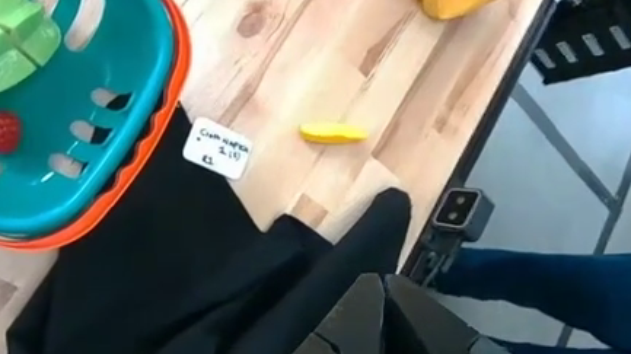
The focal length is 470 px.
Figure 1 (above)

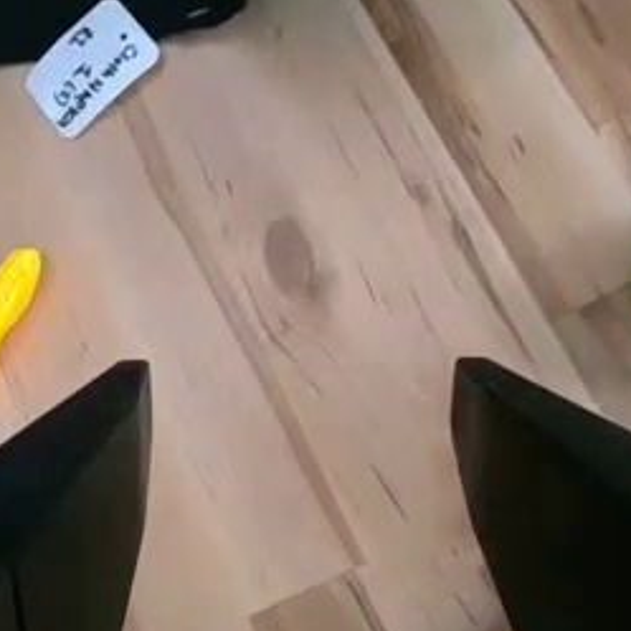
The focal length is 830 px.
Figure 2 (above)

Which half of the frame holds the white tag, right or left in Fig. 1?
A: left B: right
A
